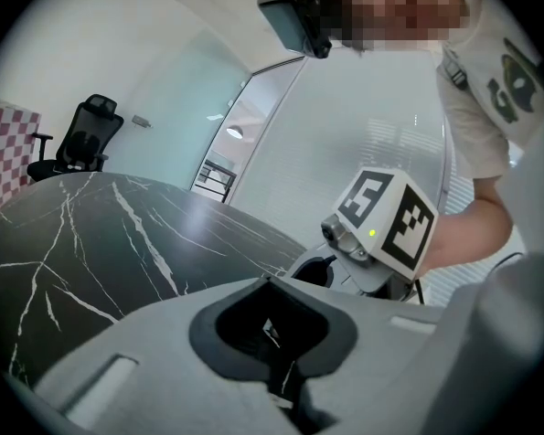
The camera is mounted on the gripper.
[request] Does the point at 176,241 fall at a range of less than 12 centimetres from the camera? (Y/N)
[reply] N
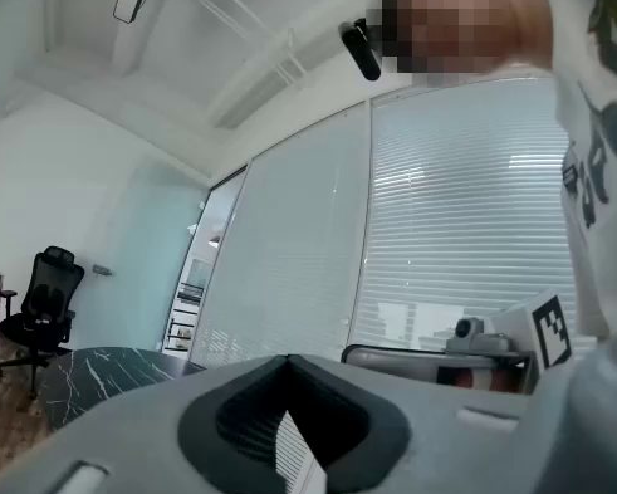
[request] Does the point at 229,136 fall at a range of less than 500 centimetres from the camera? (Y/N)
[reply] Y
